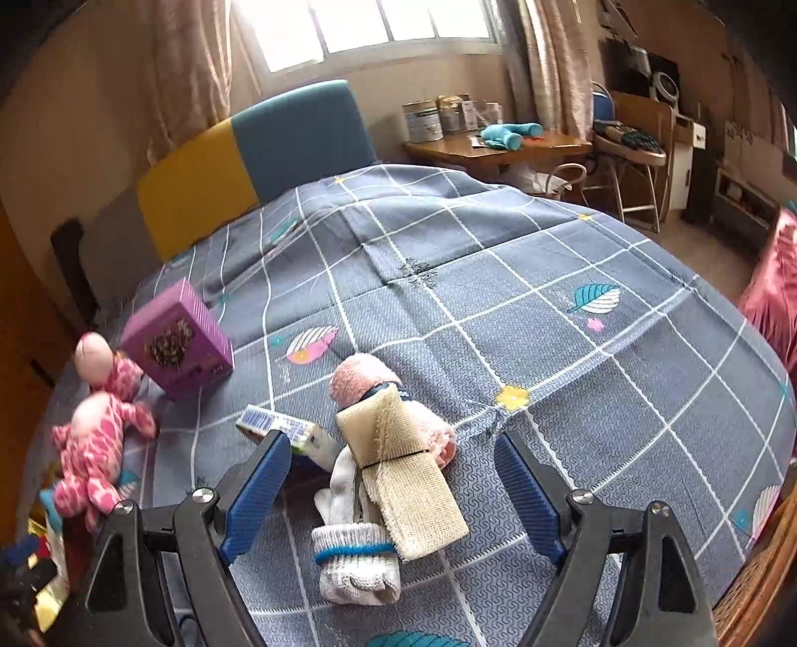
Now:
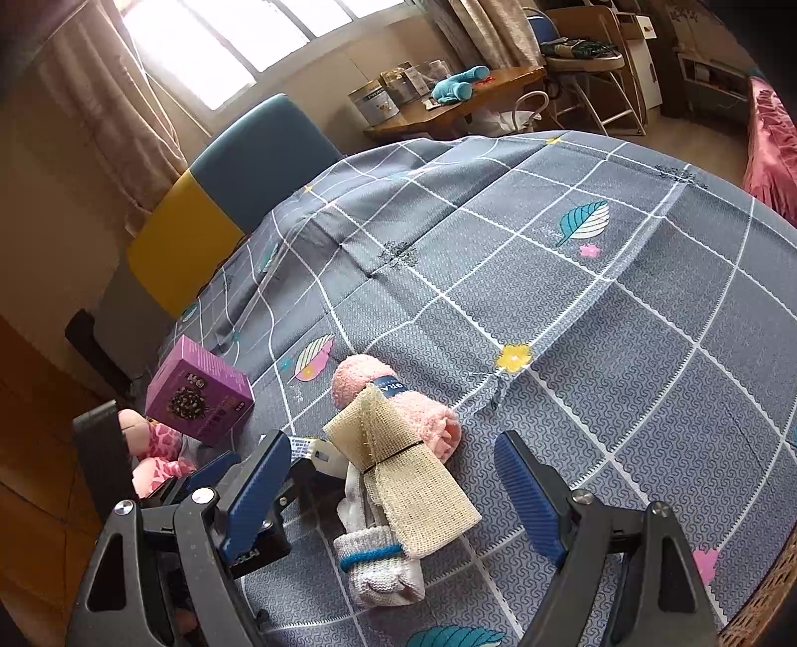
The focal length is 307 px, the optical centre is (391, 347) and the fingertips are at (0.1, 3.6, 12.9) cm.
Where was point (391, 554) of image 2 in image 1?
[377, 552]
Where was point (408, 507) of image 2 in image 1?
[408, 509]
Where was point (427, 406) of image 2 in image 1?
[432, 420]
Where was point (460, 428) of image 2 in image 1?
[455, 447]
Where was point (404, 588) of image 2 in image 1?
[385, 588]
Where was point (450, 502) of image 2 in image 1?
[446, 511]
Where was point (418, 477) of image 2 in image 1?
[421, 483]
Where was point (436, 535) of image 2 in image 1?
[430, 540]
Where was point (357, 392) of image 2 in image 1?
[364, 389]
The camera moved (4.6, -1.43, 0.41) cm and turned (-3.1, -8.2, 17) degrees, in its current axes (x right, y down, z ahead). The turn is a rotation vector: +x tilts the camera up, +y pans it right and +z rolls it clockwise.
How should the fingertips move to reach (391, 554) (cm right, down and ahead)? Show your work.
In image 1: (377, 552)
Lens distortion: too large to triangulate
Estimated depth ≈ 14.5 cm
Right of the camera ≈ 0.0 cm
Down from the camera ≈ 11.7 cm
From the fingertips = (right, down, depth) − fingertips = (0.0, 11.7, 14.5) − (0.1, 3.6, 12.9) = (-0.1, 8.1, 1.6) cm
Between the fingers? no
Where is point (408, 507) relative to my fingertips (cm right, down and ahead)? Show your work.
In image 1: (408, 509)
Lens distortion: significant, but it mostly cancels in the depth
Corrected for the turn = (408, 509) rotated by (3.1, 8.2, -17) degrees = (496, 474)
Disparity in x = 496 − 408 = 88 px
Pixels from centre = 496 − 391 = 105 px
Depth = (focal length × move right − pixels from centre × move ahead) / disparity = (307 × 4.6 − 105 × 0.41) / 88 = (1412.2 − 43.05) / 88 = 1369.15 / 88 = 15.6 cm
Right of the camera ≈ 1.0 cm
Down from the camera ≈ 9.0 cm
From the fingertips = (right, down, depth) − fingertips = (1.0, 9.0, 15.6) − (0.1, 3.6, 12.9) = (0.9, 5.4, 2.7) cm
Between the fingers? no
